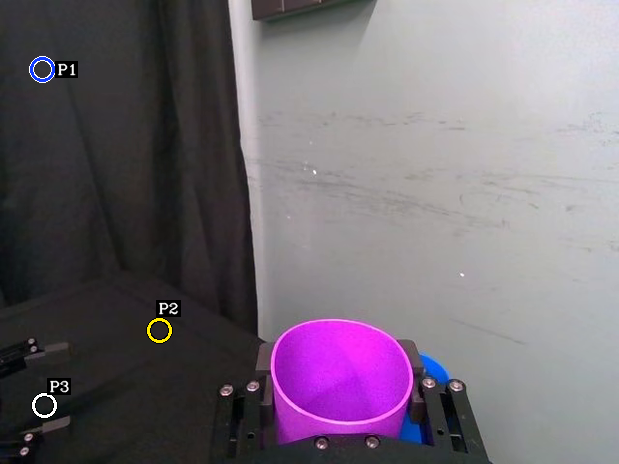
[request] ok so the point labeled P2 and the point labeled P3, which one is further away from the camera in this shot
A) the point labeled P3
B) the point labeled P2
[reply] B) the point labeled P2
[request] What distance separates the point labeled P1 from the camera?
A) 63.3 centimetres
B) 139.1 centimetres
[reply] A) 63.3 centimetres
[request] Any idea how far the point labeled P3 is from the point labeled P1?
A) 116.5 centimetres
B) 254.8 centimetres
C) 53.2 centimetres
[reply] C) 53.2 centimetres
